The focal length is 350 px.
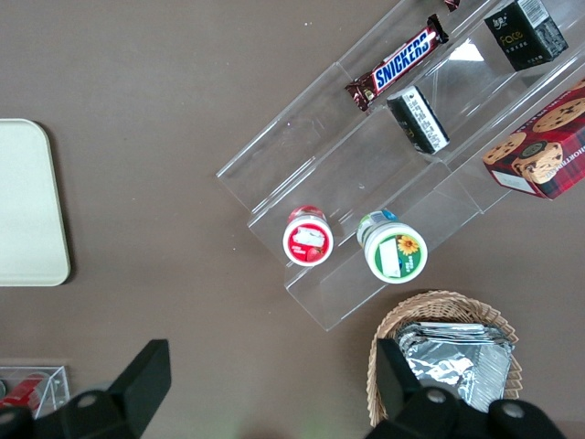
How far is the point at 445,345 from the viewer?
1.715 ft

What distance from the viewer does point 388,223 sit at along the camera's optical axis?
0.334 metres

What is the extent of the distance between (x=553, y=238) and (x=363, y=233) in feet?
1.243

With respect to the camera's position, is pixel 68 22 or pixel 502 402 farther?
pixel 68 22

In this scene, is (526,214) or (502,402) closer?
(502,402)

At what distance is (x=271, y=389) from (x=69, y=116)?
21.78 inches

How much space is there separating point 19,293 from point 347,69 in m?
0.647

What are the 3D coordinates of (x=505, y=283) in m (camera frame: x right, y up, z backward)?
(0.339, -0.103, -0.569)

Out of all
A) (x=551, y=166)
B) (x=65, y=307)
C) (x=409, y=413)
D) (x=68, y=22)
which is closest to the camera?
(x=409, y=413)

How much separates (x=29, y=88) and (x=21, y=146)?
3.50 inches

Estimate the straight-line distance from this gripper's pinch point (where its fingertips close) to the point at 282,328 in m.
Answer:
0.462

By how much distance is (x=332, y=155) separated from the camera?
529mm

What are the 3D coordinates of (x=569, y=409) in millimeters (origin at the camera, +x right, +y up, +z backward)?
(484, -335, -620)

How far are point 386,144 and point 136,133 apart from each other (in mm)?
374

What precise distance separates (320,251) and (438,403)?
292 mm

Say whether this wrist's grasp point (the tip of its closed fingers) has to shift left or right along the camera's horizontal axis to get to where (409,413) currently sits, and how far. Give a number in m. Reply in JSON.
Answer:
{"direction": "right", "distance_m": 0.039}

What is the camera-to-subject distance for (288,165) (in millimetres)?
534

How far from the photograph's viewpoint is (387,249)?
320mm

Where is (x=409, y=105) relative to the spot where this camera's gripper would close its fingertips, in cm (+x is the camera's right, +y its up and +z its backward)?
(12.9, 17.5, -21.9)

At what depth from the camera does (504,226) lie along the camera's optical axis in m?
0.548

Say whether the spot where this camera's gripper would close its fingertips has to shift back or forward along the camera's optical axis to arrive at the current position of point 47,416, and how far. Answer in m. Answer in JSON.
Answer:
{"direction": "back", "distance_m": 0.057}

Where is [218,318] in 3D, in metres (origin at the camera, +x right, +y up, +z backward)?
(-0.133, -0.167, -0.596)

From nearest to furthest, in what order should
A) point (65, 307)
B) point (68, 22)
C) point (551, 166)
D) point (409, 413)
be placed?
1. point (409, 413)
2. point (551, 166)
3. point (68, 22)
4. point (65, 307)

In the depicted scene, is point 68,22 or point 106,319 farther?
point 106,319

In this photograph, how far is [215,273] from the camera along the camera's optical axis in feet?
1.893

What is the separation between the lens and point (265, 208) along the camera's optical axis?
1.804ft

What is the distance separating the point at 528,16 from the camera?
351mm
